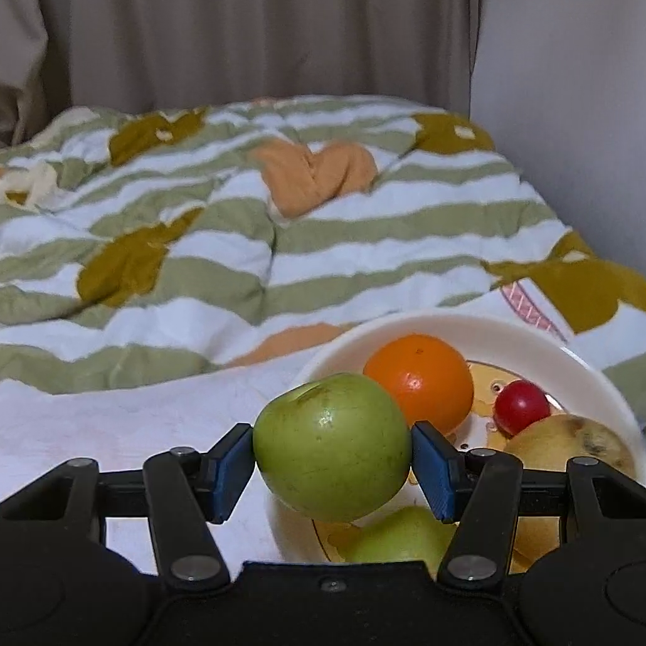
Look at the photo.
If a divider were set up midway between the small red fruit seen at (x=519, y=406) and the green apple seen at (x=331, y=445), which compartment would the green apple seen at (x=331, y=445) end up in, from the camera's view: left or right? left
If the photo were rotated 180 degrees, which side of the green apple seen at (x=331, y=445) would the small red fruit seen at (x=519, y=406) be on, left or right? left
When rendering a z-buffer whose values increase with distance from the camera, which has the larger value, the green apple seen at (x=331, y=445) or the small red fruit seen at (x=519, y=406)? the small red fruit
